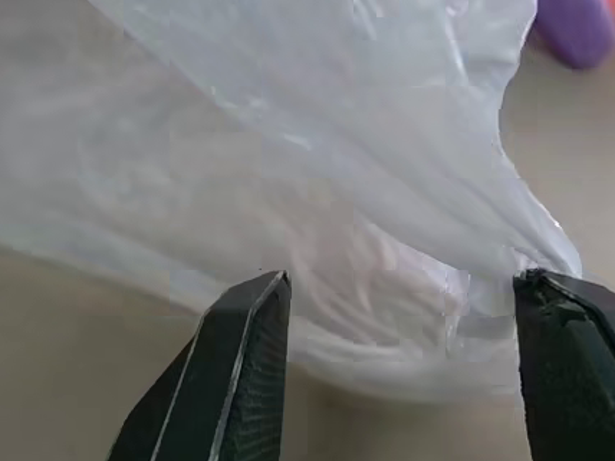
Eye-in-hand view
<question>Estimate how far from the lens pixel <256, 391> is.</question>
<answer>0.072 meters.</answer>
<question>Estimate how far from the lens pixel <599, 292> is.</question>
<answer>0.077 meters.</answer>
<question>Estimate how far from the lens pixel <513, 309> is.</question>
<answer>0.095 meters.</answer>
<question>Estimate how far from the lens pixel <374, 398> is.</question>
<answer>0.110 meters.</answer>
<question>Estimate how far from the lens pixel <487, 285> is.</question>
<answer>0.102 meters.</answer>
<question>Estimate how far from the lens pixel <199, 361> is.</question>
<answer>0.070 meters.</answer>
